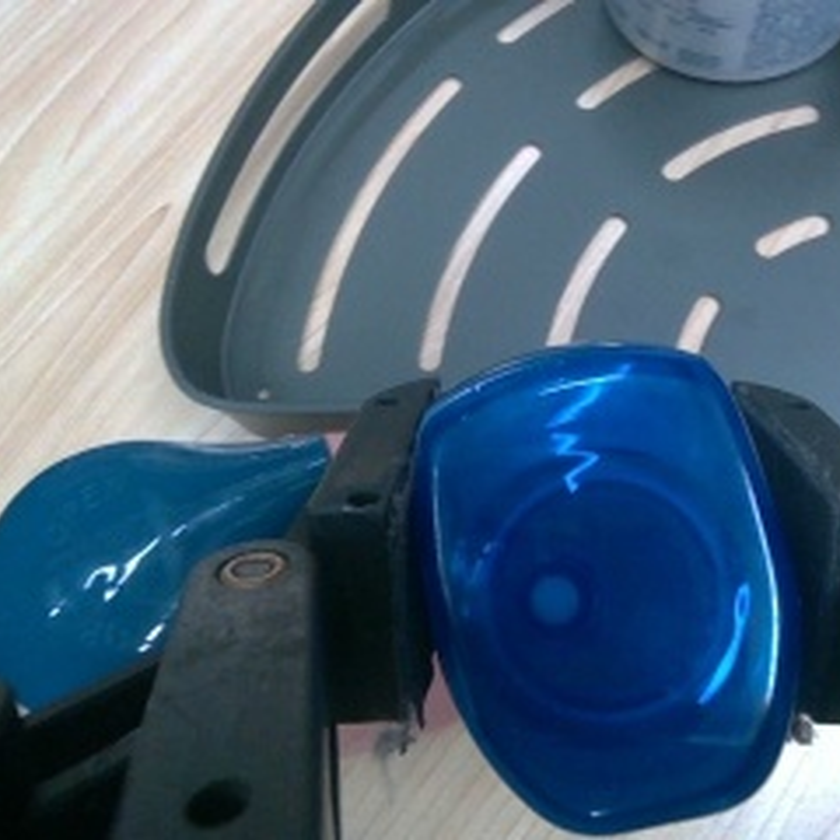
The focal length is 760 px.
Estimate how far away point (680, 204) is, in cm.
25.2
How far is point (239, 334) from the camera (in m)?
0.25
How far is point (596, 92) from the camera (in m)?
0.27
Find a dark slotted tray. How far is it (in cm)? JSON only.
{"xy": [484, 222], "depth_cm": 25.8}
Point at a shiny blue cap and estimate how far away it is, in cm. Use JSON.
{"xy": [610, 575], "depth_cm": 8.0}
